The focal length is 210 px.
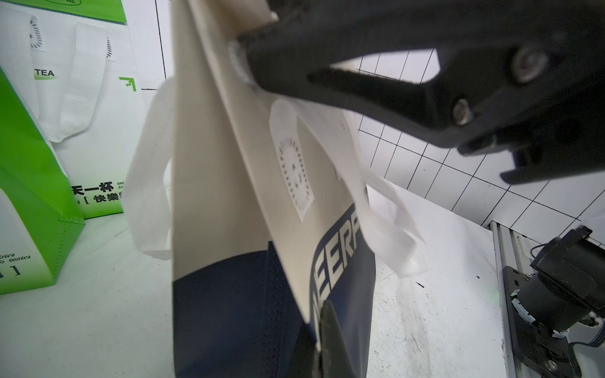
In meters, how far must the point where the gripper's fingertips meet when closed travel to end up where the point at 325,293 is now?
0.011

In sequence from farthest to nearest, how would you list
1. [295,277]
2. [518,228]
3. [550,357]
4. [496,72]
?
[518,228] > [550,357] > [295,277] > [496,72]

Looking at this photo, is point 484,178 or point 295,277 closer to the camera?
point 295,277

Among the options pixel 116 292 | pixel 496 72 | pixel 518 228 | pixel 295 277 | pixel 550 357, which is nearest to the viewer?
pixel 496 72

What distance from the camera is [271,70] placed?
6.5cm

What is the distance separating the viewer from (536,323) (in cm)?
32.3

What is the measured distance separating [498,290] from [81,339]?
575mm

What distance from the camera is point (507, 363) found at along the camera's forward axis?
0.273 m

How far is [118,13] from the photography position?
25.2 centimetres

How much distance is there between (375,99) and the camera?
6.5 cm

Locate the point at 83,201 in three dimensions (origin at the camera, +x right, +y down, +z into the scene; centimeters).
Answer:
(-31.6, 1.5, 29.2)

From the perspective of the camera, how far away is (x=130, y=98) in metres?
0.281

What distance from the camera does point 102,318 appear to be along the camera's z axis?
0.705 ft

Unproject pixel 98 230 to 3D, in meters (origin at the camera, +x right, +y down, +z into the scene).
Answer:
(-0.301, 0.052, 0.296)

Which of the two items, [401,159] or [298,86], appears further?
[401,159]

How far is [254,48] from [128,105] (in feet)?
1.058

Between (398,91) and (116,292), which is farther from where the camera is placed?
(116,292)

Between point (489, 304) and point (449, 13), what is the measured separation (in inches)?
17.65

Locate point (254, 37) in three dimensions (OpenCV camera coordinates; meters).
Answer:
(-0.018, -0.043, 0.063)

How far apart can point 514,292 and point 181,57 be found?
524 millimetres

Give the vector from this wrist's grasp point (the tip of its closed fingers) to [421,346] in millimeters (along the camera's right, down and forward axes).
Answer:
(135, 132, 169)

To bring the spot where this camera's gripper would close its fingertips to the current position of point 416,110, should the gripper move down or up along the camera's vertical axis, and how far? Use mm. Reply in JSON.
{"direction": "up", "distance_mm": 74}

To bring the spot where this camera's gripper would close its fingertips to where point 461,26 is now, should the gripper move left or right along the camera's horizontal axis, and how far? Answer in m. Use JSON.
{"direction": "right", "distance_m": 0.029}

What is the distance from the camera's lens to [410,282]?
34.5 cm

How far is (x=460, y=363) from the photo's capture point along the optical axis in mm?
257

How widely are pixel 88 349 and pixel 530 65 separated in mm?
338

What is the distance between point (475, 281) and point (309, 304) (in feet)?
1.410
